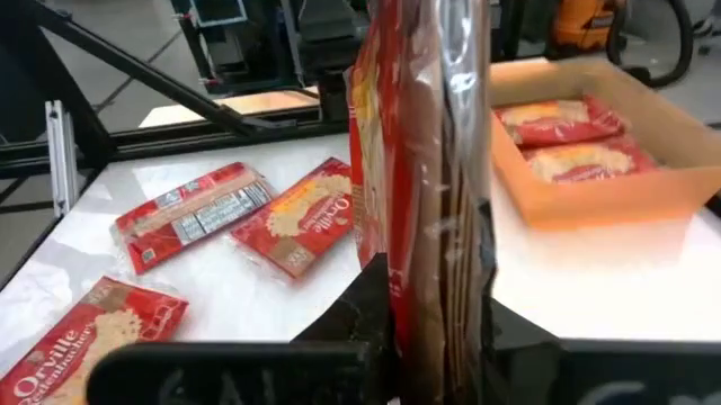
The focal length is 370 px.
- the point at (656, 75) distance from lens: 226.6 cm.
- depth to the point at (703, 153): 35.2 cm.
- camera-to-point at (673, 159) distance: 38.3 cm.
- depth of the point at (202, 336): 30.7 cm.
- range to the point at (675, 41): 255.6 cm.
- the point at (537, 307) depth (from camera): 29.8 cm.
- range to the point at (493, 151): 42.2 cm.
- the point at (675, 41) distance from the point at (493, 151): 317.2 cm.
